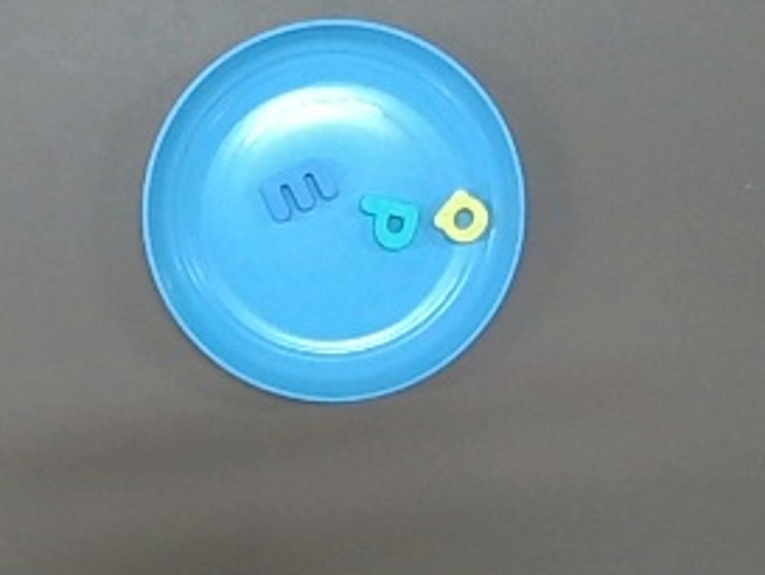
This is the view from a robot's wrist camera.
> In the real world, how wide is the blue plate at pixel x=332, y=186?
197 mm
